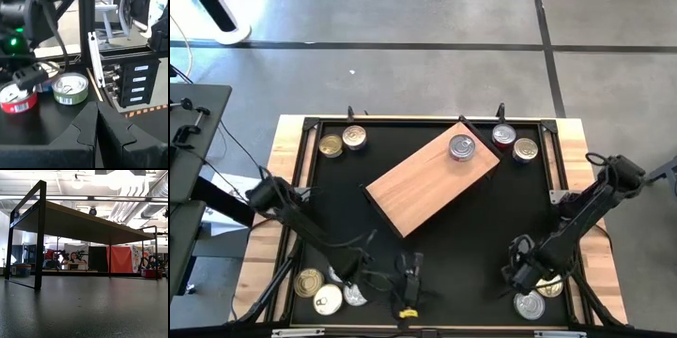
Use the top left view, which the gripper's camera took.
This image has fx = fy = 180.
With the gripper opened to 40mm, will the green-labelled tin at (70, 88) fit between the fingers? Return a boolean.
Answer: False
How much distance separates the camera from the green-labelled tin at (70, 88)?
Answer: Approx. 417mm.
